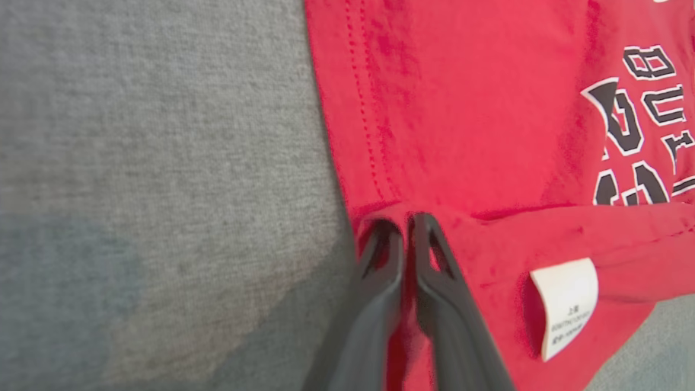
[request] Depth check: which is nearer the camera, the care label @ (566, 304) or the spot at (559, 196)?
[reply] the care label @ (566, 304)
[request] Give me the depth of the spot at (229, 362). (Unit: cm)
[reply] ~8.4 cm
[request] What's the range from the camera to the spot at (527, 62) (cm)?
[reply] ~15.3 cm
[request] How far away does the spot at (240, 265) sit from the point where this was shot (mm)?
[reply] ~87 mm
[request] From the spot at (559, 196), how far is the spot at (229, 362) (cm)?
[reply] ~13.9 cm
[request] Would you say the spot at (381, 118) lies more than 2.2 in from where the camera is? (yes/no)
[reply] yes
